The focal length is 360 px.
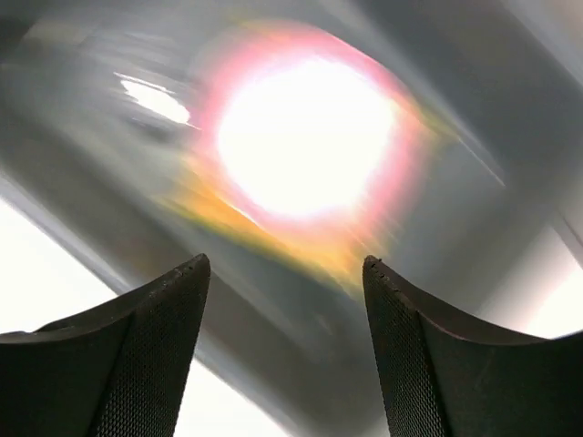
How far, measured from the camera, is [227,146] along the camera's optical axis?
379mm

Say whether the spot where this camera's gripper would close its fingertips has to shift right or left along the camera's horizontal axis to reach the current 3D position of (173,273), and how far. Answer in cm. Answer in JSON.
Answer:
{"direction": "left", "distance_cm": 3.7}

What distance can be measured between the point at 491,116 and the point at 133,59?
38.8 centimetres

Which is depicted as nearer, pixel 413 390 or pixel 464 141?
pixel 413 390

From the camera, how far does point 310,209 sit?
0.39 m

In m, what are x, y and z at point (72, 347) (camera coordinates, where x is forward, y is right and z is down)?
(0.060, -0.039, 0.022)

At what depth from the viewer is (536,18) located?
0.935ft

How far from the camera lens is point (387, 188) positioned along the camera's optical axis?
0.41m

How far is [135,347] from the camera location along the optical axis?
3.24 inches

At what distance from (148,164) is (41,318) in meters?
0.20

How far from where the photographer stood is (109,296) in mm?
384

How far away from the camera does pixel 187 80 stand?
375 millimetres

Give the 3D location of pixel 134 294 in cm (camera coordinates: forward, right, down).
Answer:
(9.9, -4.6, 2.2)

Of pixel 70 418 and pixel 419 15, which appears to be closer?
pixel 70 418

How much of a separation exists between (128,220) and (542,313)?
0.52 m

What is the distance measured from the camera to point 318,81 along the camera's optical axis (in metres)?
0.38

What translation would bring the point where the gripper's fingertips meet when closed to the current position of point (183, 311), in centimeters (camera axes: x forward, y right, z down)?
(-3.3, -3.2, 1.2)

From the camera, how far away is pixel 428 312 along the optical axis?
0.283ft

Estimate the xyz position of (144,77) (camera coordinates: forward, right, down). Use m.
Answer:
(0.370, -0.162, -0.144)

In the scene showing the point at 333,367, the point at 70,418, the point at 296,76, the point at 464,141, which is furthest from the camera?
the point at 464,141

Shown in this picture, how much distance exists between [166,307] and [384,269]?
71 millimetres

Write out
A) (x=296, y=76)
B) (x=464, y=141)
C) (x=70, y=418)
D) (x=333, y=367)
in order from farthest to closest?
(x=464, y=141) → (x=296, y=76) → (x=333, y=367) → (x=70, y=418)

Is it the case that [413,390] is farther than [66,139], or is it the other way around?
[66,139]

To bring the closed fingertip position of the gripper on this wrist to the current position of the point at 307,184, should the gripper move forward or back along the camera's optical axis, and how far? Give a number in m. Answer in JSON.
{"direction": "forward", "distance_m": 0.241}

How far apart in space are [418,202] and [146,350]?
1.237 ft

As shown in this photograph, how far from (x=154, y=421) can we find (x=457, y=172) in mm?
409

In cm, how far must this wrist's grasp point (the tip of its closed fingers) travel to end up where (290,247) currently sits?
25.1
